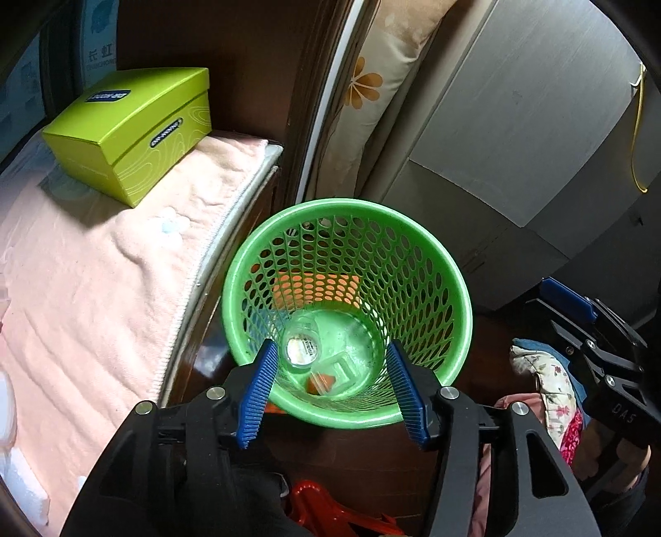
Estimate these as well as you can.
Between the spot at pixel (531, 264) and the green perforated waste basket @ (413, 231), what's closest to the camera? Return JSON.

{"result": "green perforated waste basket @ (413, 231)"}

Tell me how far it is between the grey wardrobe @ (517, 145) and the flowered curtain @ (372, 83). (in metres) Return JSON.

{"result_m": 0.329}

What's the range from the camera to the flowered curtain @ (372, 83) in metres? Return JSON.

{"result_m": 0.413}

